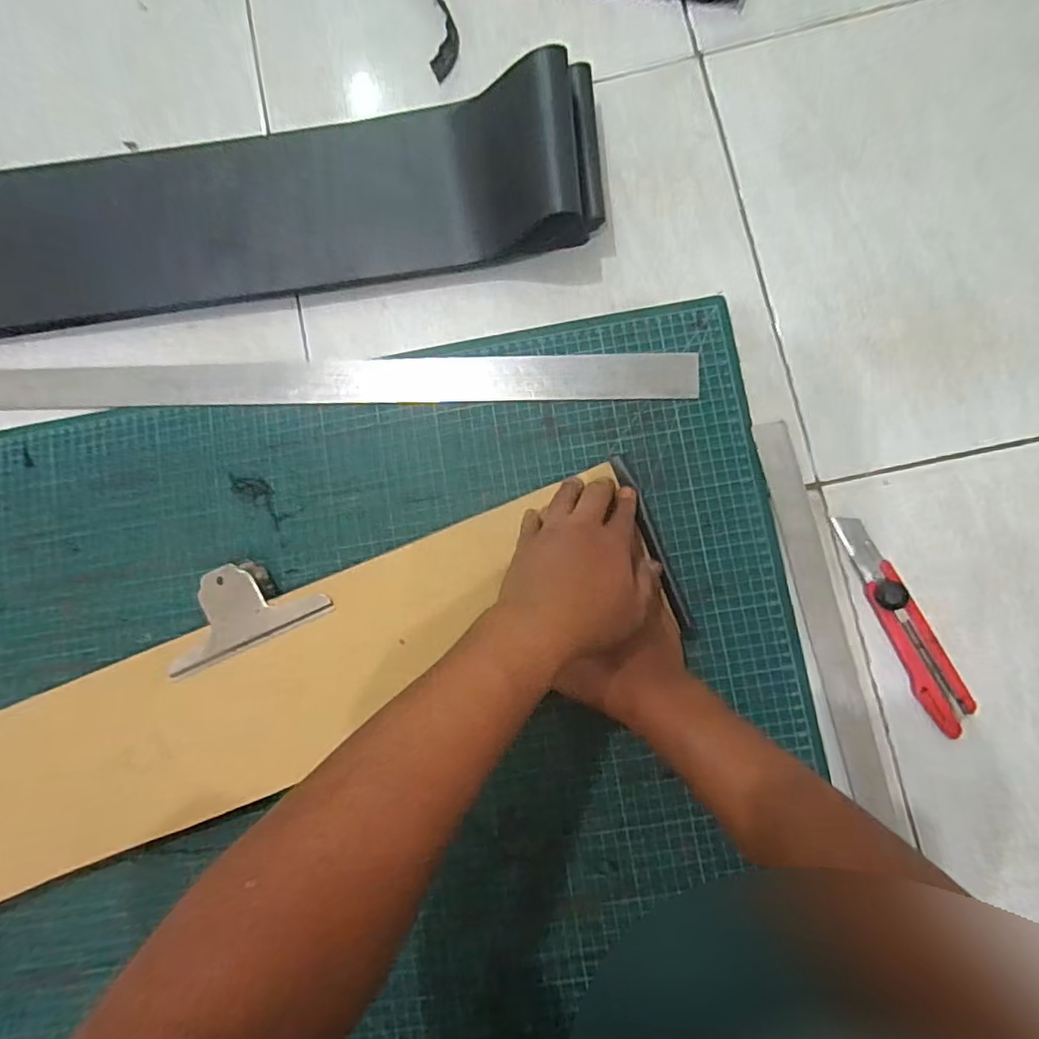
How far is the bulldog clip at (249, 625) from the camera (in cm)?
46.9
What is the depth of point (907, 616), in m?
0.423
